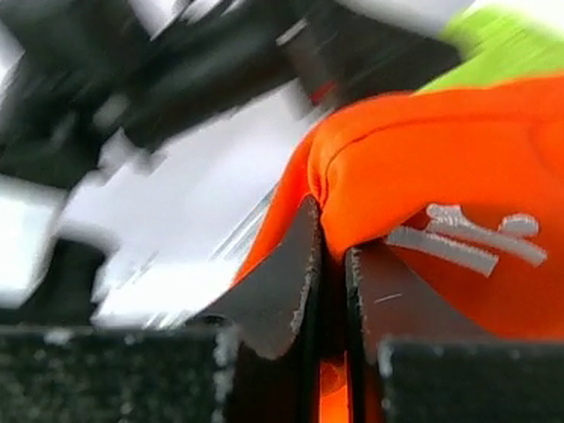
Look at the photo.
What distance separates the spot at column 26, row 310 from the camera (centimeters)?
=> 46.6 centimeters.
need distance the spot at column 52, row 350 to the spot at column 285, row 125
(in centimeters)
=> 77.3 centimeters.
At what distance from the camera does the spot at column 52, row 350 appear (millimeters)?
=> 40 millimeters.
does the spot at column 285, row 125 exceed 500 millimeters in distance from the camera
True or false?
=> True.
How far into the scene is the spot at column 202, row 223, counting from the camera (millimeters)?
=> 839 millimeters.
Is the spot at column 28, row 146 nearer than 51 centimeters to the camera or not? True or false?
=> True.
